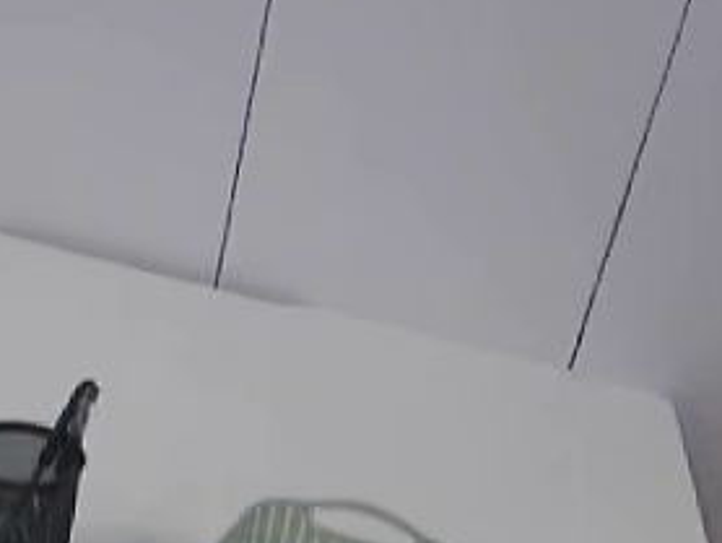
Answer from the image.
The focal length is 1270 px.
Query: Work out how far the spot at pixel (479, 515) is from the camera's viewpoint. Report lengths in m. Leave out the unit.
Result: 1.05
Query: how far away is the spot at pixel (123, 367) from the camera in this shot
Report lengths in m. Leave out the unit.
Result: 1.17
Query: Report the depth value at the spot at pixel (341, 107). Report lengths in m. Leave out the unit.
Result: 1.31
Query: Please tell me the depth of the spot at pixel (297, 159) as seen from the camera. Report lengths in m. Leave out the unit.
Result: 1.34
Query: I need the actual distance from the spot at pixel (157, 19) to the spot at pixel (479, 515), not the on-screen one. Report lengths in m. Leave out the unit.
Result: 0.61
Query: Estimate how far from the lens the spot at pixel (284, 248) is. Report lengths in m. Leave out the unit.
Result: 1.37
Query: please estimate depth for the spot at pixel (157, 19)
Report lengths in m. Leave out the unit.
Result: 1.31
